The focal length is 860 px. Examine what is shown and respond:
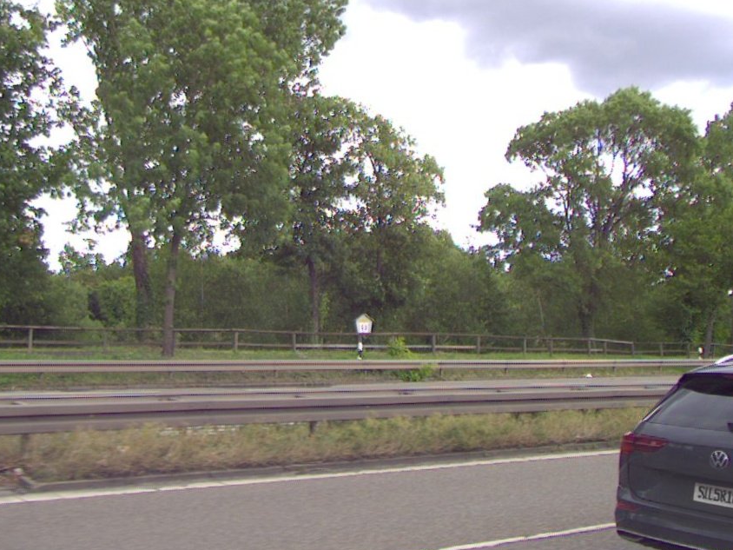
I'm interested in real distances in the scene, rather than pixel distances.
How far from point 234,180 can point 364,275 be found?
14192 millimetres

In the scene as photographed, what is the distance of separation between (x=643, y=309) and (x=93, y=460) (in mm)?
61122

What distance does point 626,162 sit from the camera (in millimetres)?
54474

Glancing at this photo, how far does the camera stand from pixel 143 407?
31.4ft

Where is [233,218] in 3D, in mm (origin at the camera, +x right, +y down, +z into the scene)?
(-5440, -2224, 34540)

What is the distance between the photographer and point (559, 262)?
48154mm

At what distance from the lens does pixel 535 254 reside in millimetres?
48525

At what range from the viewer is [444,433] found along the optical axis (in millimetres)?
11669

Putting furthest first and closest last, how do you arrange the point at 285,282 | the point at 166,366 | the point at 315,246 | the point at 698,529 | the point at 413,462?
the point at 285,282 → the point at 315,246 → the point at 166,366 → the point at 413,462 → the point at 698,529

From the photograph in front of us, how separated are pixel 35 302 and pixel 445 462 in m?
27.2

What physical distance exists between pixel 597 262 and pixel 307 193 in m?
19.6

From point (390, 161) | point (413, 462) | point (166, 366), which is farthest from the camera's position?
point (390, 161)

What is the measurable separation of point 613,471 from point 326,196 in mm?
33656

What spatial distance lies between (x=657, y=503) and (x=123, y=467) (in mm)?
5850

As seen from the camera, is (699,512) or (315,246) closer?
(699,512)

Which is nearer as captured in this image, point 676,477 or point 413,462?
point 676,477

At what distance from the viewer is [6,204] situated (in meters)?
30.5

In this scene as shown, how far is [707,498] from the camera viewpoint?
4254 millimetres

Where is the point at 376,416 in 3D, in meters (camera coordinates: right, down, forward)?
(0.10, 1.74, 11.04)

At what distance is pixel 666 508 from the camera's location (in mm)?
4368

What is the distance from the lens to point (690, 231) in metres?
48.0

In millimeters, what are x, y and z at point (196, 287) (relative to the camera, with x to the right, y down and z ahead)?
(-8111, 545, 40220)

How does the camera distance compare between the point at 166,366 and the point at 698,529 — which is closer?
the point at 698,529
